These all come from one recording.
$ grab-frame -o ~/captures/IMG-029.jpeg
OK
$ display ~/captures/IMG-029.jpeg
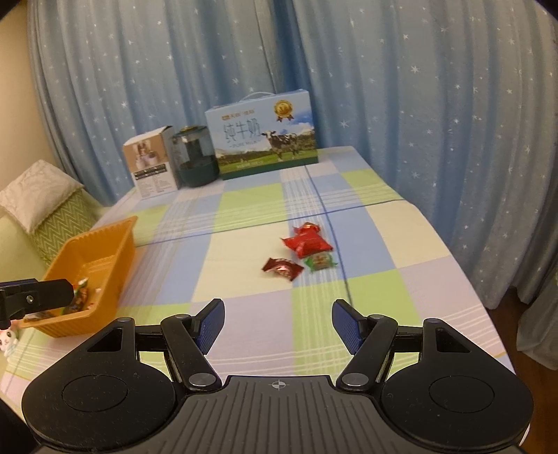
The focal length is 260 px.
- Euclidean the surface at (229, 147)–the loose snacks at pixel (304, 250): 420mm
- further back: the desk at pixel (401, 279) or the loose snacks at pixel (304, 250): The loose snacks
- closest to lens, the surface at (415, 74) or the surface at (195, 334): The surface at (195, 334)
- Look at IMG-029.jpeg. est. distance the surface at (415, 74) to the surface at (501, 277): 925mm
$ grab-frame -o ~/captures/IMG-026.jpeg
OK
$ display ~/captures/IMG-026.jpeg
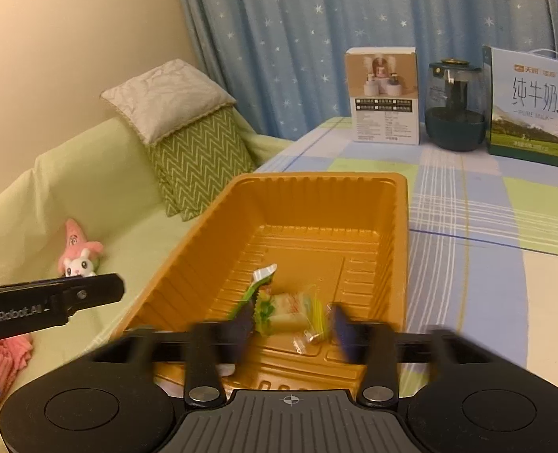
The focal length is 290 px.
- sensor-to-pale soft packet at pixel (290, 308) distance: 247mm
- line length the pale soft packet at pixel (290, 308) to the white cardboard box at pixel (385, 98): 430mm
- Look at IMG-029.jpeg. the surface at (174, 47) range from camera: 734mm
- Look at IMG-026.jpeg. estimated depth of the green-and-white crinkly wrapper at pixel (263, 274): 275mm
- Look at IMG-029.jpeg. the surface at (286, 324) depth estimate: 302mm
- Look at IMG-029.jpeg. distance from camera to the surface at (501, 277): 852mm
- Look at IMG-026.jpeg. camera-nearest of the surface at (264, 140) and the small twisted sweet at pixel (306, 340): The small twisted sweet at pixel (306, 340)
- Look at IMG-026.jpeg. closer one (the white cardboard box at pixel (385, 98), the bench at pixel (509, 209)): The bench
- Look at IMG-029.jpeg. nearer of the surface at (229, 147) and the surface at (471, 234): The surface at (229, 147)
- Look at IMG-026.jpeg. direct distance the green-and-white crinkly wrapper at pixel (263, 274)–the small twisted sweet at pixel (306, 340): 75mm
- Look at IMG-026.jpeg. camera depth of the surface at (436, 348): 70mm
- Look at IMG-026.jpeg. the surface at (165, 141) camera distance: 1029mm
